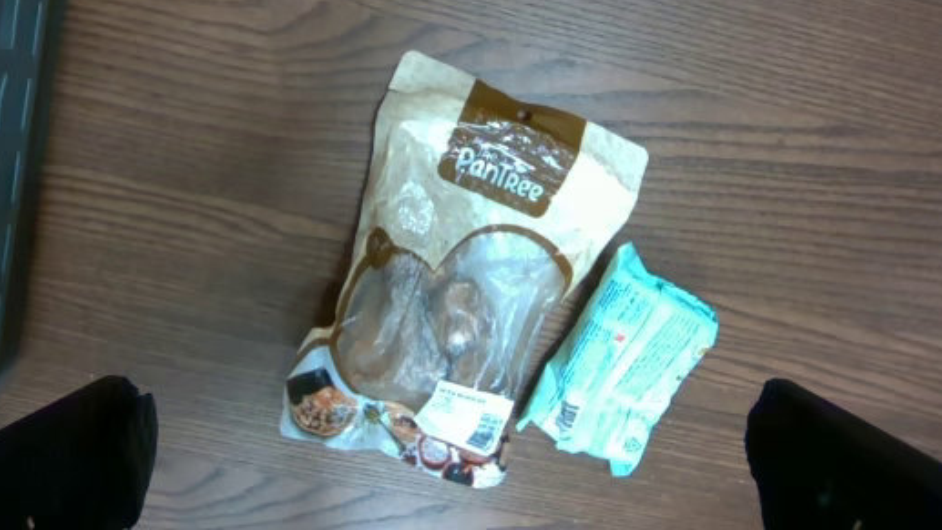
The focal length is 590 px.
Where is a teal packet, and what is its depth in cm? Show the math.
Pixel: (636, 345)
Opposite edges: (570, 450), (673, 285)
Size in the image = √((673 - 570)² + (450 - 285)²) = 195 px
True size ≈ 11.5 cm
Distance from the camera = focal length · true size / size in the image = 590 · 11.5 / 195 = 34.8 cm
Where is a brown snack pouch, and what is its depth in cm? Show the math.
Pixel: (503, 181)
Opposite edges: (404, 460), (524, 105)
Size in the image = √((524 - 404)² + (460 - 105)²) = 375 px
True size ≈ 21.4 cm
Distance from the camera = focal length · true size / size in the image = 590 · 21.4 / 375 = 33.7 cm
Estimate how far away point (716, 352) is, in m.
0.375
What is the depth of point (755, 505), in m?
0.388
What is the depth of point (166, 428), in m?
0.354
